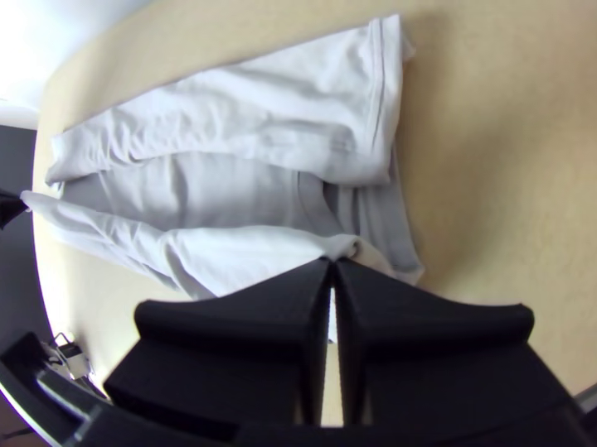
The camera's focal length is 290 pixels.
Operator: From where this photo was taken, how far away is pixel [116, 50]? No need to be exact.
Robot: Relative to the camera, pixel [116, 50] sits at a depth of 32 cm.
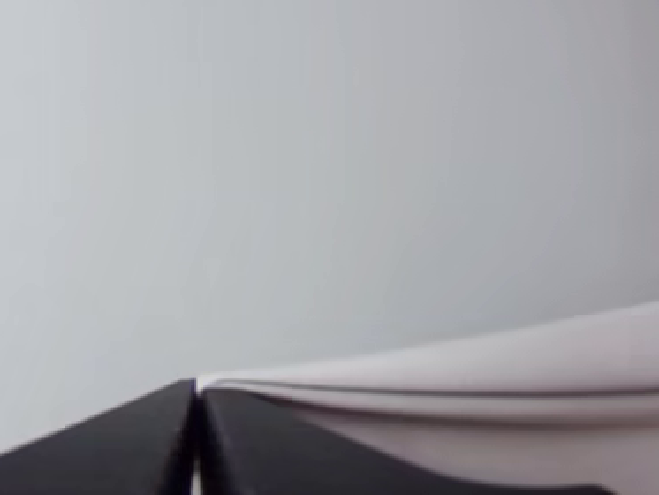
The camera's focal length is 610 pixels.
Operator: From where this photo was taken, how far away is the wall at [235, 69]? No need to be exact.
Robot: Relative to the camera, the wall at [235, 69] sits at a depth of 46 cm.
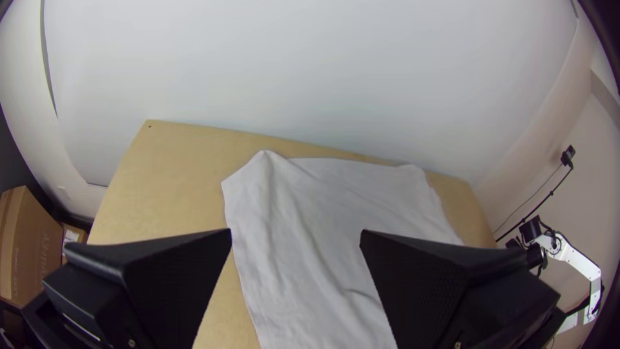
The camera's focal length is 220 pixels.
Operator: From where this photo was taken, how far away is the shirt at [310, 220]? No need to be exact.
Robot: Relative to the camera, the shirt at [310, 220] sits at a depth of 44 cm.
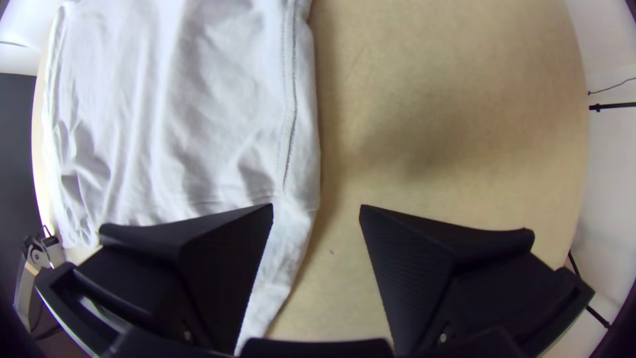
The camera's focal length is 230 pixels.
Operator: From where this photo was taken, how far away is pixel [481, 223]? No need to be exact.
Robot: Relative to the camera, pixel [481, 223] sits at a depth of 13 cm.
